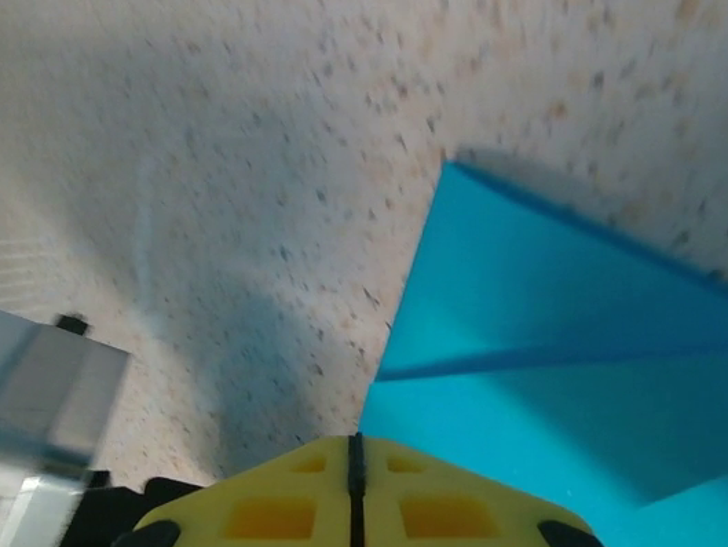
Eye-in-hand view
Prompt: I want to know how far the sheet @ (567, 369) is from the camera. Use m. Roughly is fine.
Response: 0.11m

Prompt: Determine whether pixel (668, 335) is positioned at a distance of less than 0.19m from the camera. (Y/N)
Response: Y

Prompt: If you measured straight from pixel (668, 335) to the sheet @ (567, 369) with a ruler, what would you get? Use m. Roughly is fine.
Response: 0.02m

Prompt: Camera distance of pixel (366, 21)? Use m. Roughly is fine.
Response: 0.14m

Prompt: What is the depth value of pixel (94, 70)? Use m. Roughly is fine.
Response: 0.27m

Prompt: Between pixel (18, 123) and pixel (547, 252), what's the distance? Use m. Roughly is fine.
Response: 0.43m

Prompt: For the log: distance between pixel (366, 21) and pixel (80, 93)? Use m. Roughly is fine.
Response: 0.22m

